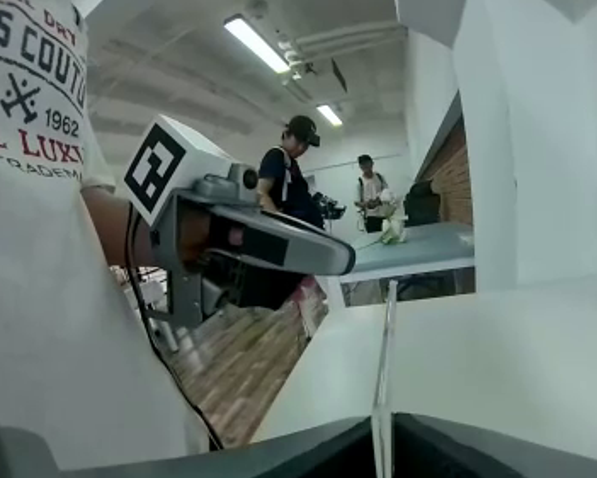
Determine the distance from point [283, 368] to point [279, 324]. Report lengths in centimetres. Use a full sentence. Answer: The vector from point [283, 368] to point [279, 324] has a length of 92.2 cm.
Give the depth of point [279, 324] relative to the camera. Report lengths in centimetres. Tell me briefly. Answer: The distance between the lens and point [279, 324] is 275.5 cm.
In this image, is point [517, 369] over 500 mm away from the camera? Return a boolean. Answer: False
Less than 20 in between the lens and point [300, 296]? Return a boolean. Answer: True
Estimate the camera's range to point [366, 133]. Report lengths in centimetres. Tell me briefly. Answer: Looking through the camera, point [366, 133] is about 417.8 cm away.
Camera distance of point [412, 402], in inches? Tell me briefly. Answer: From the lens, point [412, 402] is about 8.3 in away.
